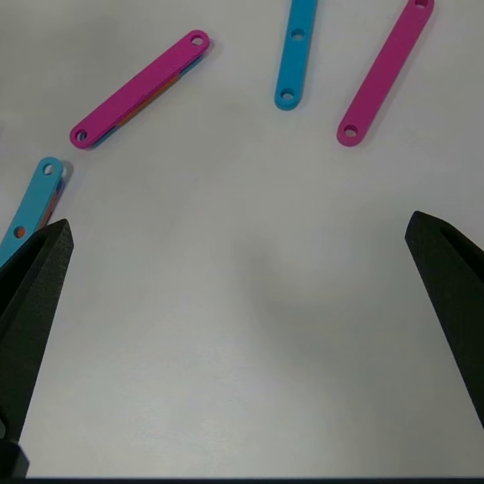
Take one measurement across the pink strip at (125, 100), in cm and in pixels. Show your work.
Actual span ≈ 12.9 cm
Opposite edges: (73, 144), (206, 34)
Span in pixels = √((206 − 73)² + (144 − 34)²) = 173 px
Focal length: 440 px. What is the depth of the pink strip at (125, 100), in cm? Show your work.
Distance = focal length × actual span / span in pixels = 440 × 12.9 / 173 = 32.8 cm
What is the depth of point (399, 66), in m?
0.298
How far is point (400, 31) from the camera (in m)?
0.304
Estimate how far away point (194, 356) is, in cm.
27.7
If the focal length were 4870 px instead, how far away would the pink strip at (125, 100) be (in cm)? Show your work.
Distance = focal length × actual span / span in pixels = 4870 × 12.9 / 173 = 363.1 cm
